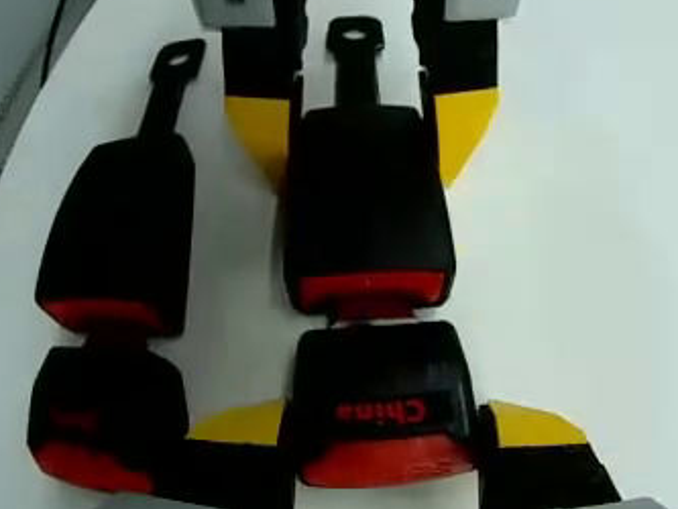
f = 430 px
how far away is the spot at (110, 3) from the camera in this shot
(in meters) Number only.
0.240
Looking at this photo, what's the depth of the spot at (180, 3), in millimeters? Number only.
230
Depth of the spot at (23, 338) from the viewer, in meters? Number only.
0.146
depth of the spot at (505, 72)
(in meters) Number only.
0.193
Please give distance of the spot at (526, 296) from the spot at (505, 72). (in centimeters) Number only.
11.8
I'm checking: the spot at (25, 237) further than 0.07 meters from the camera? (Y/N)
Y
